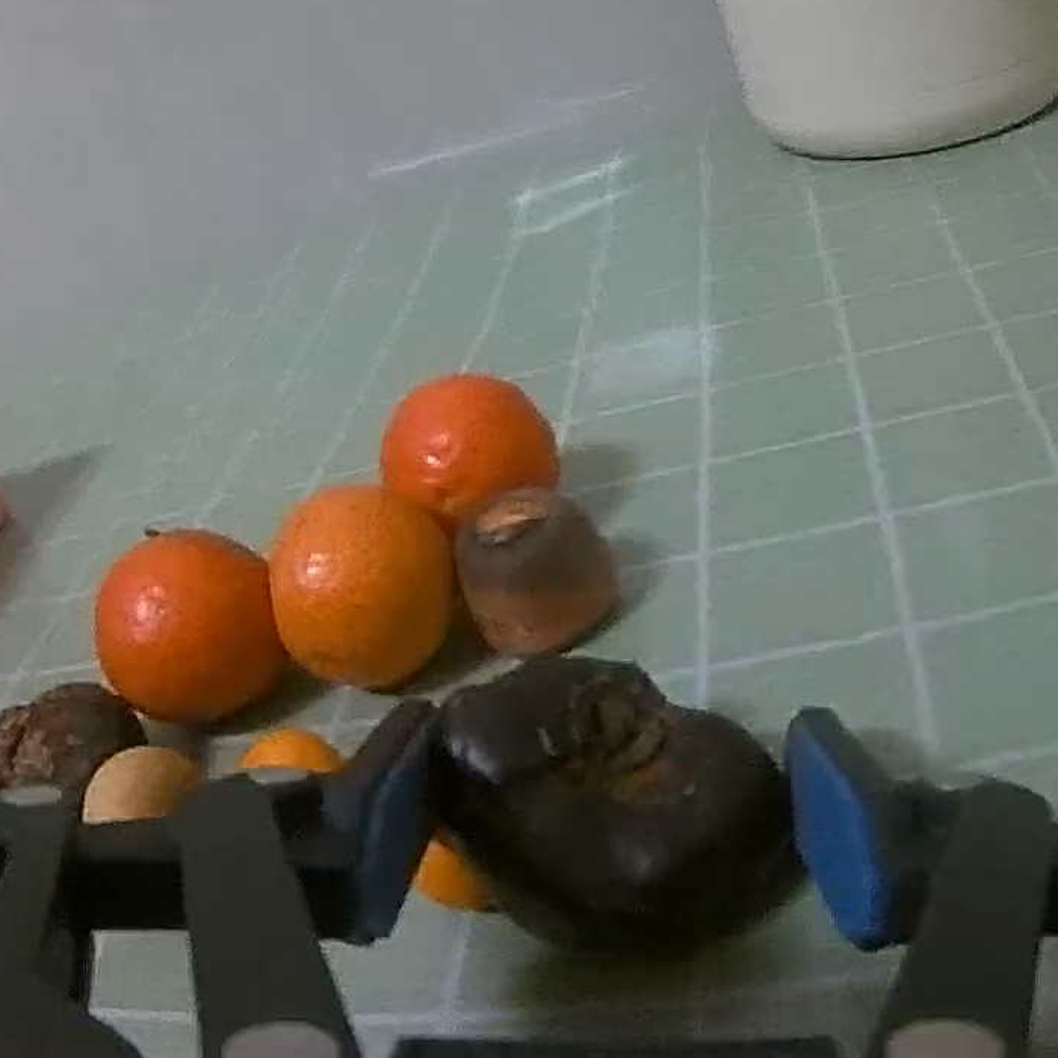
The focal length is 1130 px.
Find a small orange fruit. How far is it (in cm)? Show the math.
Location: (464, 437)
Edges: (382, 476), (543, 414)
Size in pixels = √((543 − 382)² + (476 − 414)²) = 173 px
True size ≈ 3.5 cm
Depth = focal length × true size / size in pixels = 1130 × 3.5 / 173 = 22.9 cm
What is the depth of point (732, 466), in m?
0.244
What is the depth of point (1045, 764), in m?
0.152
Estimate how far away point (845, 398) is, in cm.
25.4
